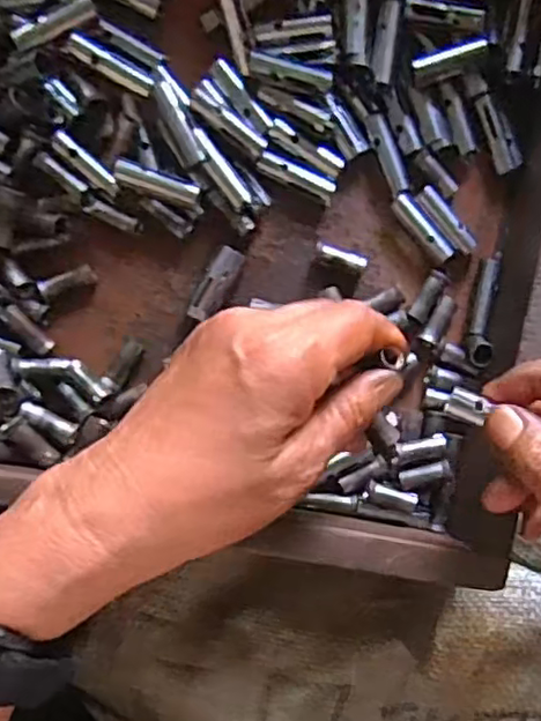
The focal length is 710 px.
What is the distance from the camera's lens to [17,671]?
0.233m

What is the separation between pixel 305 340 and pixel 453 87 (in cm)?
18.5

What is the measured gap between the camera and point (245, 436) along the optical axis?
0.229 m

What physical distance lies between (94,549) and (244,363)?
76mm

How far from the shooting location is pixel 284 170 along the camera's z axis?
0.350 m

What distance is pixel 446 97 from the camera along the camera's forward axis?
35.4 cm

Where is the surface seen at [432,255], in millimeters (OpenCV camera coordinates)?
(80, -49, 349)

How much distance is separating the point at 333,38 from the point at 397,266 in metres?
0.103

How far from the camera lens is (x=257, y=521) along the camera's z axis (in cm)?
24.6

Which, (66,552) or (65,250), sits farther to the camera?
(65,250)

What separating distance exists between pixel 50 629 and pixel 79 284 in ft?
0.556

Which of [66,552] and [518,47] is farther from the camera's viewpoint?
[518,47]

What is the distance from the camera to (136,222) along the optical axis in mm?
352

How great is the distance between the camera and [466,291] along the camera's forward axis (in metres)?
0.357

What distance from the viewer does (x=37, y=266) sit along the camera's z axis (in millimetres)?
359

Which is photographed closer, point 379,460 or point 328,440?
point 328,440

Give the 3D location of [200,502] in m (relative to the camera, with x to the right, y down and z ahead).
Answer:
(-0.022, 0.047, 0.231)

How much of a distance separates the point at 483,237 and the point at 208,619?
0.781 ft

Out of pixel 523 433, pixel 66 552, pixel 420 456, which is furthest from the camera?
pixel 420 456

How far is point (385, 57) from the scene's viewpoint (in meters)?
0.344

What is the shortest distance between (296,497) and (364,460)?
0.102 metres

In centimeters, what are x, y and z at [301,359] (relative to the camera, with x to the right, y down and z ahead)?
(1.1, 0.1, 23.7)

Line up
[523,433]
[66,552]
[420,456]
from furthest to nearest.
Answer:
1. [420,456]
2. [523,433]
3. [66,552]
